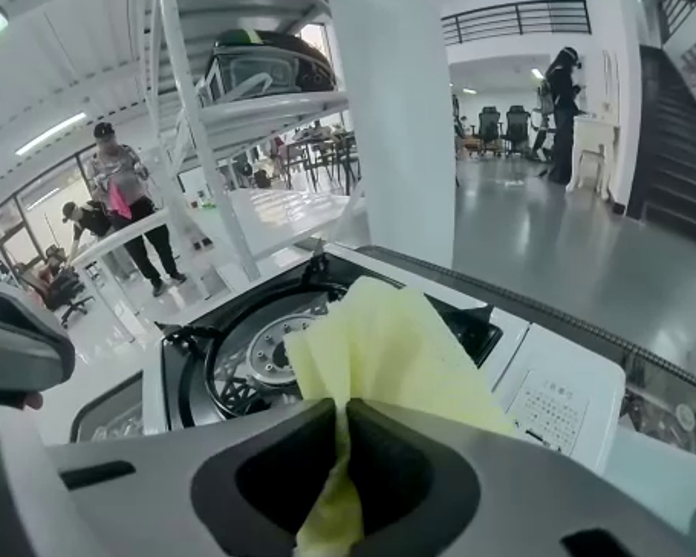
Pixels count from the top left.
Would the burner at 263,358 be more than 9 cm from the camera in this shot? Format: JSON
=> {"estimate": true}
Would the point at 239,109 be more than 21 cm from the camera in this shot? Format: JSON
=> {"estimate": true}
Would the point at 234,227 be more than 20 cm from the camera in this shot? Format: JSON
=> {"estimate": true}
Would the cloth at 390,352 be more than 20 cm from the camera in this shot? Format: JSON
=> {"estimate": false}
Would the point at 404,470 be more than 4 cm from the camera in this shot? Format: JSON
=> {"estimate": true}
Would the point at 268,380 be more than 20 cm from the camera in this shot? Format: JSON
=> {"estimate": false}
